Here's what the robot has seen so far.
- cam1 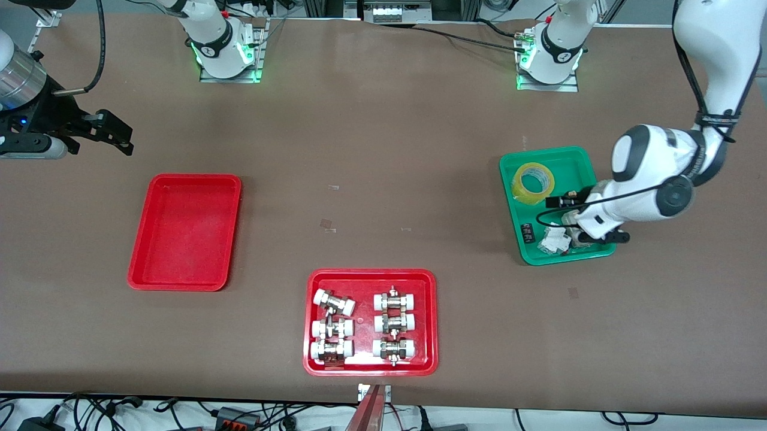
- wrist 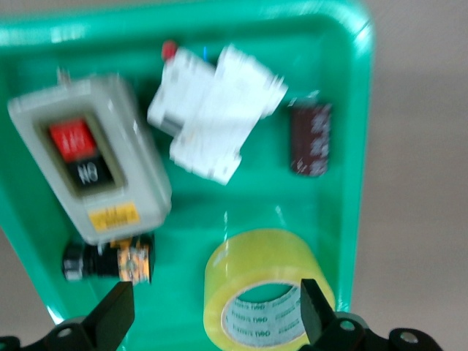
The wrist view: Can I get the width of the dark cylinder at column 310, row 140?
1.0 in.
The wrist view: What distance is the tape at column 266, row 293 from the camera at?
11.4 in.
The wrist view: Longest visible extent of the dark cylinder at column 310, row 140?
2.0 in.
